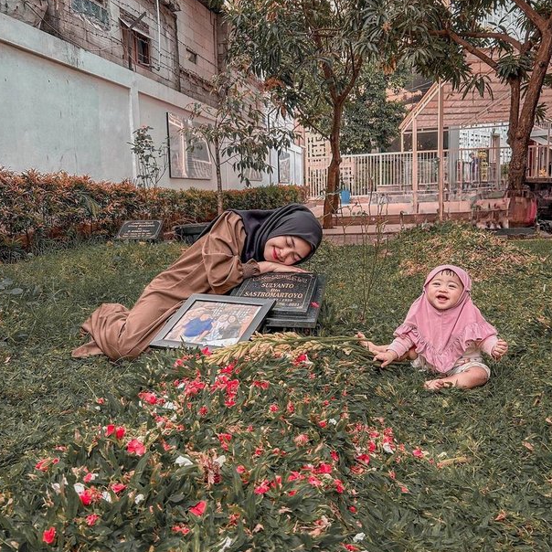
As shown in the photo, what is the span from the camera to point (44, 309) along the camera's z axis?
468cm

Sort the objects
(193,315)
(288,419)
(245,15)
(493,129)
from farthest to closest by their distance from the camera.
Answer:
(493,129)
(245,15)
(193,315)
(288,419)

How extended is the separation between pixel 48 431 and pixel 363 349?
168cm

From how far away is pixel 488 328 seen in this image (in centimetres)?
298

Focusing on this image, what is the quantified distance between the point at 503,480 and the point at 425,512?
0.46 meters

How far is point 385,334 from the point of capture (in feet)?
12.7

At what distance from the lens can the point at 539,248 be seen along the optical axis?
24.4 ft

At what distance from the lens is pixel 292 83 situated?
1025 centimetres

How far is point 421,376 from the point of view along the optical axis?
3118mm

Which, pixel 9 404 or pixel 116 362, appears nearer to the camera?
pixel 9 404

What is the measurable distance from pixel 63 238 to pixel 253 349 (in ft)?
20.4

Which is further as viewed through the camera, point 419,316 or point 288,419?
point 419,316

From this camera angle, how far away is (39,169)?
9.02 meters

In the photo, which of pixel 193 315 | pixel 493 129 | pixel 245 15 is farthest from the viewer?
pixel 493 129

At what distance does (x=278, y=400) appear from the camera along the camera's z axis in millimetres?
2322

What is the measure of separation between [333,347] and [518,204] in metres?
7.37

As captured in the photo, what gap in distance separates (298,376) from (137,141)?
9.57 m

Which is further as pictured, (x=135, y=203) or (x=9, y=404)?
(x=135, y=203)

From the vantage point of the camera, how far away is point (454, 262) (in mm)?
6336

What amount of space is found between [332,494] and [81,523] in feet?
2.66

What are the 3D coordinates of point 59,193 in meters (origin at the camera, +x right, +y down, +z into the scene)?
(-3.11, -1.19, 8.04)

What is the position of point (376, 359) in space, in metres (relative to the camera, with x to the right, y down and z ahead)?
(0.56, 0.47, 3.11)

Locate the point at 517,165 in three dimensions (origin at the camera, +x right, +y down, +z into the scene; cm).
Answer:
(395, -180, 912)
